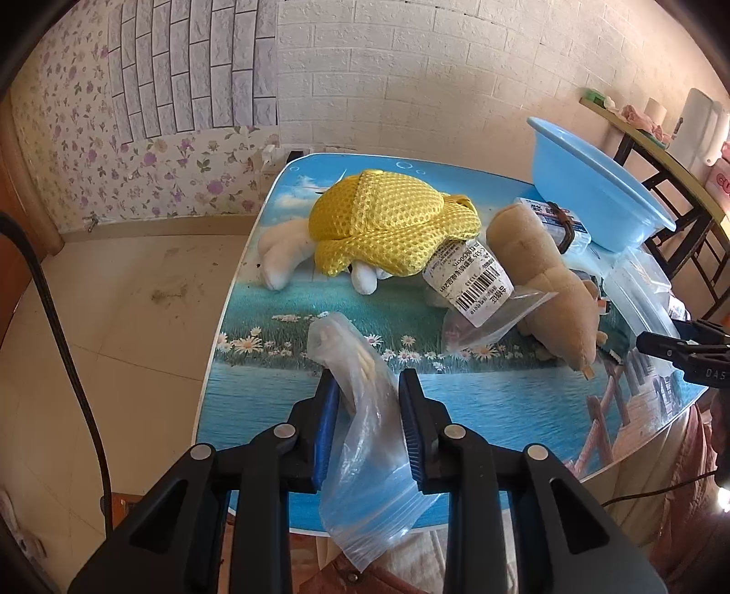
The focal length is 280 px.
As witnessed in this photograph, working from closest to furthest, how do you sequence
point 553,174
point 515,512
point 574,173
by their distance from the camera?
point 515,512 → point 574,173 → point 553,174

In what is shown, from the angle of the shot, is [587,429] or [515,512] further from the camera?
[587,429]

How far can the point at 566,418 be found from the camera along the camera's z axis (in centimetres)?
12.8

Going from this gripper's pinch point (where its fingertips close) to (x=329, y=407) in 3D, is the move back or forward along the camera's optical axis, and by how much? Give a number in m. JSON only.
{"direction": "back", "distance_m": 0.039}

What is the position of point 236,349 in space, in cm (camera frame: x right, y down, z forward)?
(-7.2, 2.4, 14.2)

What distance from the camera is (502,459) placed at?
0.066 metres

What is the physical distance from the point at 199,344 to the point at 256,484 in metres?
0.821

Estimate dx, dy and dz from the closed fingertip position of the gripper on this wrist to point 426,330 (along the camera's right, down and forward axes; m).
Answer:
(0.035, -0.020, 0.030)

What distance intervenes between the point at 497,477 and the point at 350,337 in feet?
0.279

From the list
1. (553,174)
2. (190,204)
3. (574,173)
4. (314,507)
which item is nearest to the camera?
(314,507)

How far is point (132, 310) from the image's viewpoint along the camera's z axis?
2.452 feet

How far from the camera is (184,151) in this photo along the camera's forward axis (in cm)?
69.5

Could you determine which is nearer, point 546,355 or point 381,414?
point 381,414

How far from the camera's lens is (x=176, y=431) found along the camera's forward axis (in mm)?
564

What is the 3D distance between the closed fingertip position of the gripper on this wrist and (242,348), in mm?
70

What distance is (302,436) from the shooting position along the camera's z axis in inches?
2.99

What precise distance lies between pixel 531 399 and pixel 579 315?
5.6 centimetres

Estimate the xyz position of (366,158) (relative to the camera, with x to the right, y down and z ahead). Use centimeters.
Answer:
(0.0, -17.7, 30.6)

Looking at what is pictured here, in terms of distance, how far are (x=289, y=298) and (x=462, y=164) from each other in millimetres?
803

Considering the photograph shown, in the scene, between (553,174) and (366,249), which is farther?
(553,174)

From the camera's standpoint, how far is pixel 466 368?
0.483 feet

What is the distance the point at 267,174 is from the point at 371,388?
0.889 m

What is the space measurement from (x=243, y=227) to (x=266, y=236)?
921 mm

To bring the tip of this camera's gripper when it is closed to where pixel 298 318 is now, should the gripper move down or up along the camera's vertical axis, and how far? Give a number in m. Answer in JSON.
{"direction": "up", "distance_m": 0.027}

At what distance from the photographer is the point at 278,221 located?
0.703ft

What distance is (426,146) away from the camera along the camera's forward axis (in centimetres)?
71.7

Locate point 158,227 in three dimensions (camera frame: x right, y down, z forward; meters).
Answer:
(-0.902, -0.336, 0.932)
